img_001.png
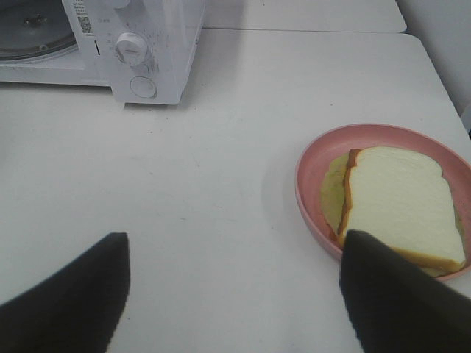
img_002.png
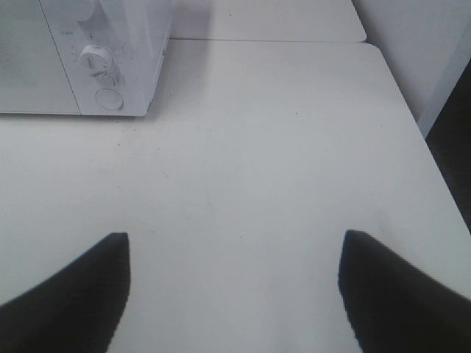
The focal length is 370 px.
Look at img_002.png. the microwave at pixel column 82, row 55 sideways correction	Left: 6.8 inches.
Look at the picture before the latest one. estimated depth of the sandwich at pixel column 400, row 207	14.4 inches.
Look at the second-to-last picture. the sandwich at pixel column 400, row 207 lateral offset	Right: 6.6 inches.
